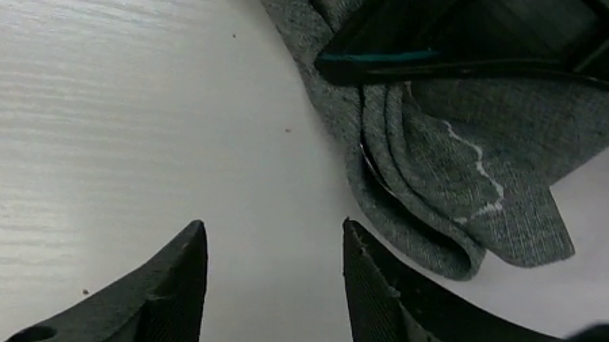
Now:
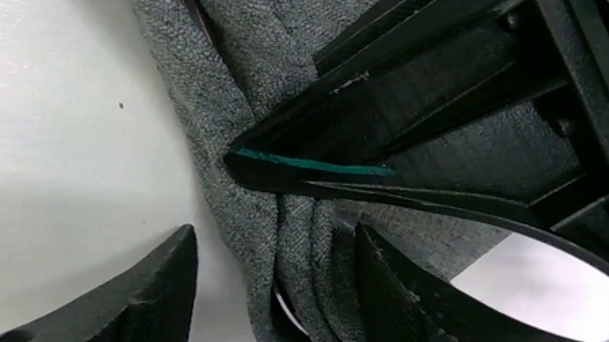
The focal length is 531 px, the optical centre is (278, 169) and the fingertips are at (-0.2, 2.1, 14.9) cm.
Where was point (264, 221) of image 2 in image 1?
[349, 107]
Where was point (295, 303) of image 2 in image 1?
[377, 163]
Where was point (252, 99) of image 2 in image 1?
[328, 19]
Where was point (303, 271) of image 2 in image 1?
[380, 138]
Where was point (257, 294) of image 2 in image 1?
[350, 160]
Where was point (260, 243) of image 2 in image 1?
[348, 123]
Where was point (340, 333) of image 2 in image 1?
[412, 183]
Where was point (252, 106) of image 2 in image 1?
[329, 24]
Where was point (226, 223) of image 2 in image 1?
[325, 114]
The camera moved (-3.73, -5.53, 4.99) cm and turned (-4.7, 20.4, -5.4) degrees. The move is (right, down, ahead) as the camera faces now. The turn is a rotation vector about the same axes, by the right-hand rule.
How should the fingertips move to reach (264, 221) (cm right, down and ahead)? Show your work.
In image 1: (349, 107)
Lens distortion: small
Without the rotation = (349, 107) rotated by (4.7, -20.4, 5.4) degrees = (165, 59)
Parallax in y = 59 - 221 = -162 px
Pixels from centre = 59 - 169 = -110 px
Depth = (focal length * move down - pixels from centre * move ahead) / parallax = (531 * (-5.53) - (-110) * 4.99) / (-162) = (-2936.43 - (-548.9)) / (-162) = -2387.53 / (-162) = 14.7 cm
Right of the camera = (x - centre x) * depth / focal length = (264 - 278) * 14.7 / 531 = -0.4 cm
Down from the camera = (y - centre y) * depth / focal length = (221 - 169) * 14.7 / 531 = 1.4 cm
From the fingertips = (right, down, depth) - fingertips = (-0.4, 1.4, 14.7) - (-0.2, 2.1, 14.9) = (-0.2, -0.7, -0.2) cm
If I closed now, would that point be between the fingertips? yes
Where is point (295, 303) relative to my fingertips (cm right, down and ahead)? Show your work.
In image 1: (377, 163)
Lens distortion: small
Without the rotation = (377, 163) rotated by (4.7, -20.4, 5.4) degrees = (188, 119)
Parallax in y = 119 - 303 = -184 px
Pixels from centre = 119 - 169 = -50 px
Depth = (focal length * move down - pixels from centre * move ahead) / parallax = (531 * (-5.53) - (-50) * 4.99) / (-184) = (-2936.43 - (-249.5)) / (-184) = -2686.93 / (-184) = 14.6 cm
Right of the camera = (x - centre x) * depth / focal length = (295 - 278) * 14.6 / 531 = 0.5 cm
Down from the camera = (y - centre y) * depth / focal length = (303 - 169) * 14.6 / 531 = 3.7 cm
From the fingertips = (right, down, depth) - fingertips = (0.5, 3.7, 14.6) - (-0.2, 2.1, 14.9) = (0.7, 1.6, -0.3) cm
If I closed now, would that point be between the fingertips? yes
